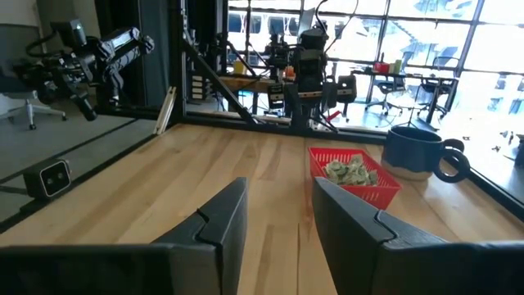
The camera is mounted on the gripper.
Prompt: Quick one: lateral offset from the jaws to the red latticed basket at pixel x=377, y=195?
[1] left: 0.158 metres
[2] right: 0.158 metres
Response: 2

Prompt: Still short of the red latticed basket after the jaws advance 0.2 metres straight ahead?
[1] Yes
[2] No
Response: 1

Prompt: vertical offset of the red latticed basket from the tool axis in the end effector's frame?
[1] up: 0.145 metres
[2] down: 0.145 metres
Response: 2

